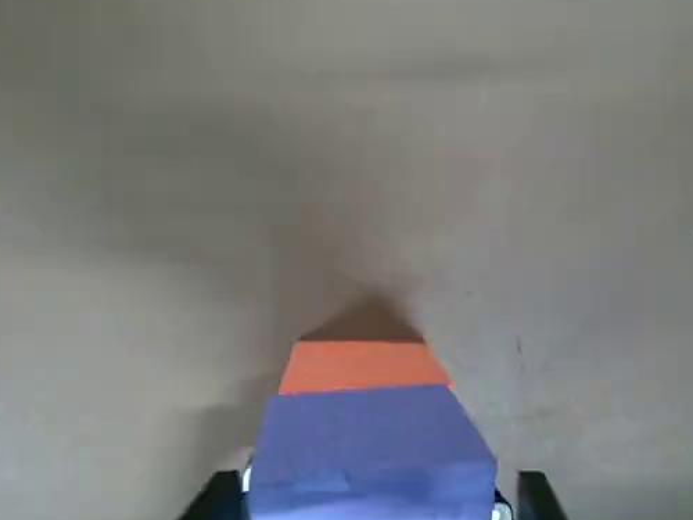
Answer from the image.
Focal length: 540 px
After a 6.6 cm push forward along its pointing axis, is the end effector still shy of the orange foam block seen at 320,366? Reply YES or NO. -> NO.
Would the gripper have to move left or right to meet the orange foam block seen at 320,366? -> left
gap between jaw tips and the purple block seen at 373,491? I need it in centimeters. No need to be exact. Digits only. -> 4
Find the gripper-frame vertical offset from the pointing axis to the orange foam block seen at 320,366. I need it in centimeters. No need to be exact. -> 2 up
